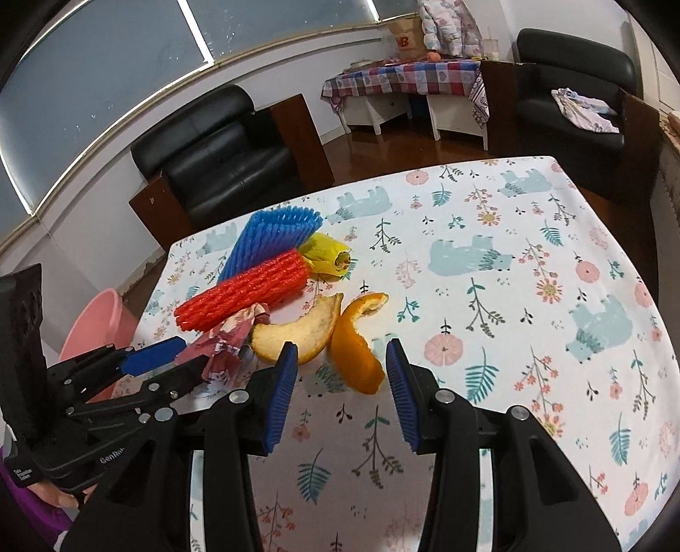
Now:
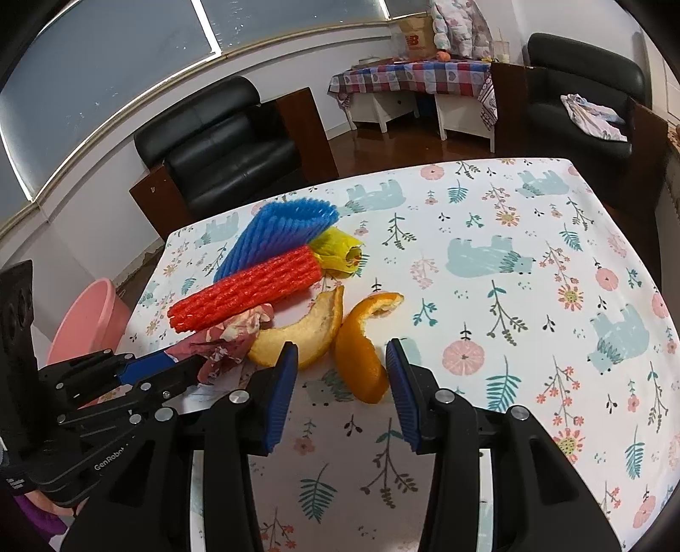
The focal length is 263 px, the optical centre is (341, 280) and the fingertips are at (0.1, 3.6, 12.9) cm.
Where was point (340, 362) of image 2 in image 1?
[335, 357]
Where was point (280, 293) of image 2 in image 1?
[272, 291]
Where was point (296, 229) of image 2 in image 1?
[282, 234]
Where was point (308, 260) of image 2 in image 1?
[296, 260]
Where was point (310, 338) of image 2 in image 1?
[308, 336]
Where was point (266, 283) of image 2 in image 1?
[260, 282]
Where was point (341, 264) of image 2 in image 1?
[331, 268]
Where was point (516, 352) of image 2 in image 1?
[493, 344]
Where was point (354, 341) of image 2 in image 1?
[348, 338]
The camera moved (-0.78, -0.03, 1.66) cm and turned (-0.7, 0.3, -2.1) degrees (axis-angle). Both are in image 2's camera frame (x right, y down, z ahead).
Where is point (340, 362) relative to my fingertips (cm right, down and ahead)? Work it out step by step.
Match in image 1: (335, 357)
Lens distortion: small
With the camera's turn undone = (335, 357) rotated by (0.7, -0.3, 2.1) degrees = (331, 353)
Disparity in x = 331 - 340 = -9 px, too small to triangulate
Estimated depth ≈ 13.0 cm
Right of the camera ≈ -0.1 cm
Down from the camera ≈ 4.2 cm
From the fingertips = (right, down, depth) - fingertips = (-0.1, 4.2, 13.0) - (0.1, 3.6, 12.9) = (-0.2, 0.6, 0.1) cm
Would closing now pinch that exact spot? yes
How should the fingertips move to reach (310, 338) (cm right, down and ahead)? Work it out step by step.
Match in image 1: (308, 336)
Lens distortion: small
With the camera's turn undone = (308, 336) rotated by (0.7, -0.3, 2.1) degrees = (305, 331)
Disparity in y = 331 - 338 = -7 px, too small to triangulate
Estimated depth ≈ 13.9 cm
Right of the camera = (x - centre x) × depth / focal length = (310 - 341) × 13.9 / 263 = -1.6 cm
Down from the camera = (y - centre y) × depth / focal length = (338 - 280) × 13.9 / 263 = 3.1 cm
From the fingertips = (right, down, depth) - fingertips = (-1.6, 3.1, 13.9) - (0.1, 3.6, 12.9) = (-1.7, -0.5, 1.0) cm
Would closing now pinch that exact spot? maybe
